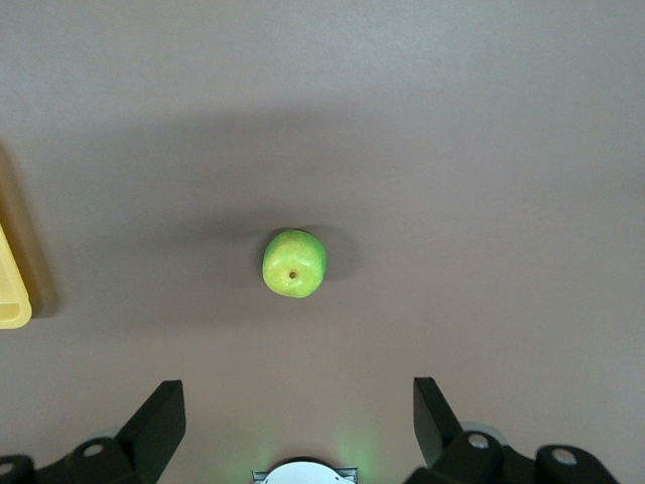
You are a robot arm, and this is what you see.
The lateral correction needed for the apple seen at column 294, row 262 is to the left.
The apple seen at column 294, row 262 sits 45.6 cm from the camera.
